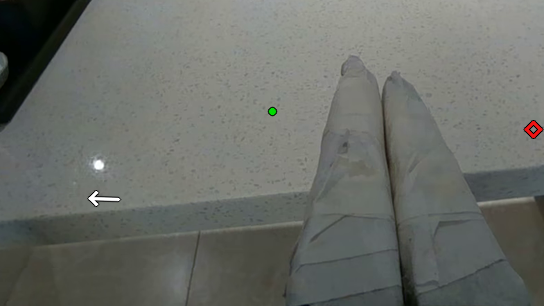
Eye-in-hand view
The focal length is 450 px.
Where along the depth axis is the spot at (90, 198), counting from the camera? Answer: approx. 388 mm
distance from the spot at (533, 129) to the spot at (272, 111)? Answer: approx. 223 mm
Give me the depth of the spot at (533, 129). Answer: approx. 331 mm
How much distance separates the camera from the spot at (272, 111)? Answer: approx. 406 mm
